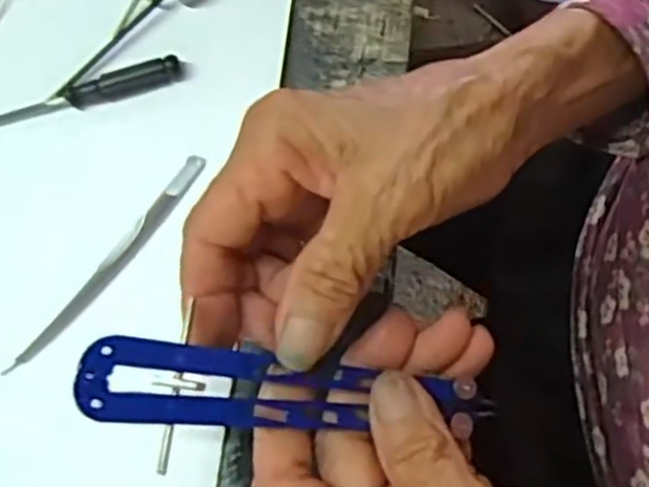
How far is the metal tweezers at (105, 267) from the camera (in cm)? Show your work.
Edge pixels: (204, 158), (25, 363)
Real size across the view: about 10.7 cm
Size in pixels = sqrt((204 - 25)^2 + (363 - 158)^2) = 272 px
Focal length: about 770 px
Depth = focal length * real size / size in pixels = 770 * 10.7 / 272 = 30.3 cm
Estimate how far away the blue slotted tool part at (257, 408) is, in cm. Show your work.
Edge pixels: (76, 376), (492, 408)
Real size across the view: about 12.2 cm
Size in pixels = sqrt((492 - 76)^2 + (408 - 376)^2) = 417 px
Depth = focal length * real size / size in pixels = 770 * 12.2 / 417 = 22.5 cm
